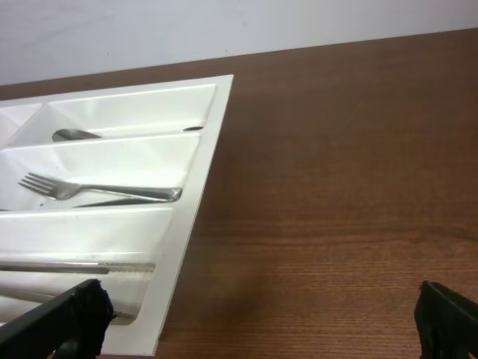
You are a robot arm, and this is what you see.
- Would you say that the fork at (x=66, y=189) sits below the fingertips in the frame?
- No.
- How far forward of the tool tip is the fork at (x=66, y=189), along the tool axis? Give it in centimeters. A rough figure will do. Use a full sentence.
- In the pointing direction, the distance still to close between the jaws and the fork at (x=66, y=189) is 28cm.
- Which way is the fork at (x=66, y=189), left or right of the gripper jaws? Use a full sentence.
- The fork at (x=66, y=189) lies to the gripper's left.
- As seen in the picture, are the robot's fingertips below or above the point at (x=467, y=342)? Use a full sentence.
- The robot's fingertips appear above the point at (x=467, y=342) in the picture.
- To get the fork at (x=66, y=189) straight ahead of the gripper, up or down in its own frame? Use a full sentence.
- In the tool frame, the vertical direction toward the fork at (x=66, y=189) is down.
